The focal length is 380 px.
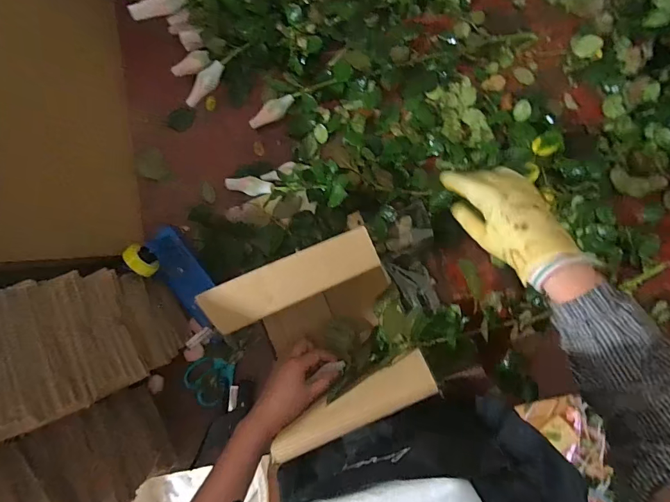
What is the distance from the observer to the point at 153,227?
68.0 cm

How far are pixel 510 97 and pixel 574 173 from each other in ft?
0.543

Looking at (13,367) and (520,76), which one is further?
(520,76)

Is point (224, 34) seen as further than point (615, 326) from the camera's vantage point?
Yes

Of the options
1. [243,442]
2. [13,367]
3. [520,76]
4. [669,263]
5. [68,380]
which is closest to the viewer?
[13,367]

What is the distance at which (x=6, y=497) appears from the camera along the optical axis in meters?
0.432

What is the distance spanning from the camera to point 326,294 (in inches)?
25.27

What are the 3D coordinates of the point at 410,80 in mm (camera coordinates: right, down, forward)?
(130, -296, 639)

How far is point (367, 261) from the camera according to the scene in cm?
45.8

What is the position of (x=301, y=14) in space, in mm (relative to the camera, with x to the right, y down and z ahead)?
(-55, -397, 615)

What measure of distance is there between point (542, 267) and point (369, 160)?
0.342 m

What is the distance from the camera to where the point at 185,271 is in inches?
25.71

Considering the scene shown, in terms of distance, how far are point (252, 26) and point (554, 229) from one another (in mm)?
556

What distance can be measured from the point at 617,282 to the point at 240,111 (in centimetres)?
69.8

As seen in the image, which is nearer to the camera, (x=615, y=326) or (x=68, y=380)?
(x=615, y=326)

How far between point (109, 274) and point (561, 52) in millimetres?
803

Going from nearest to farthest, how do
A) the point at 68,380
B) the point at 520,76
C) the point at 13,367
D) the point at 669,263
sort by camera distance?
1. the point at 13,367
2. the point at 68,380
3. the point at 669,263
4. the point at 520,76

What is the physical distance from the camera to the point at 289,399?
0.548 meters

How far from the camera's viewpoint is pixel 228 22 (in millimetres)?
608

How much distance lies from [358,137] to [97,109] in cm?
61.7

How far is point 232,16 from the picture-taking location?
1.978 ft

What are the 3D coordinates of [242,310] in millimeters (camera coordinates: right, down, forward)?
(-109, 69, 465)

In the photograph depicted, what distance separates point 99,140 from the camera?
868 millimetres
